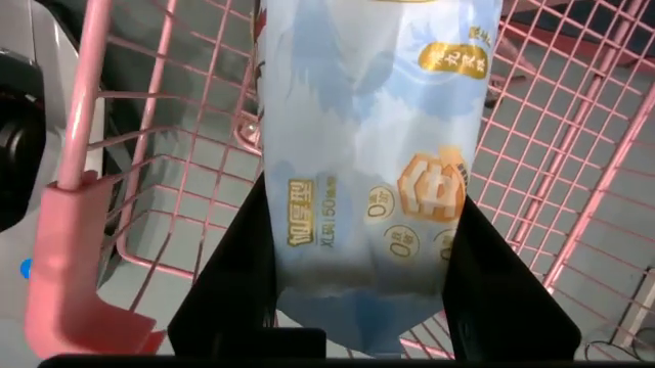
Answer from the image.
Operator: What distance separates the spot at pixel 75,315 from the camera?
Robot: roughly 147 millimeters
Operator: Checking: how far is the spot at pixel 19,39 from my camera right now?
Robot: roughly 538 millimeters
Operator: Which one is more in the foreground, the spot at pixel 64,290 or the spot at pixel 171,182?
Robot: the spot at pixel 64,290
